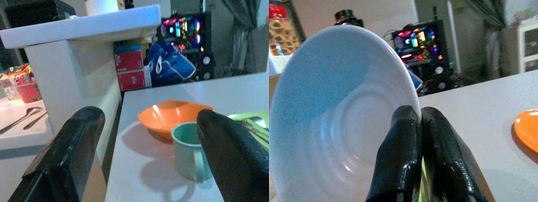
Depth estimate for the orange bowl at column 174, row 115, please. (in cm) ~49.7 cm
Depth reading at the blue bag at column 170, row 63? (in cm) ~95.3 cm
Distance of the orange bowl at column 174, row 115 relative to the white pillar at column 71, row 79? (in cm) ~29.9 cm
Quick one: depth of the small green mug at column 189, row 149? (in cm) ~28.5 cm
